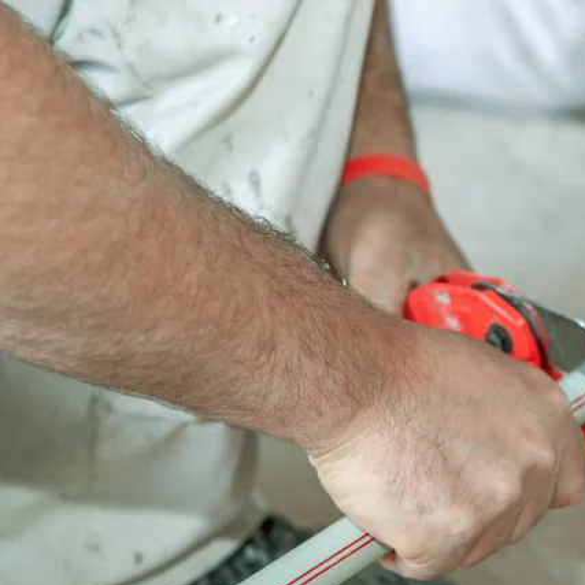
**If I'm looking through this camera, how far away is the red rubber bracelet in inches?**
47.2

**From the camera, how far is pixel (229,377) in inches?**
34.2

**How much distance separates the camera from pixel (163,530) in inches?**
46.1

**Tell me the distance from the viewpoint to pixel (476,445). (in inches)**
37.0

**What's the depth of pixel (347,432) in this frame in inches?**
35.8

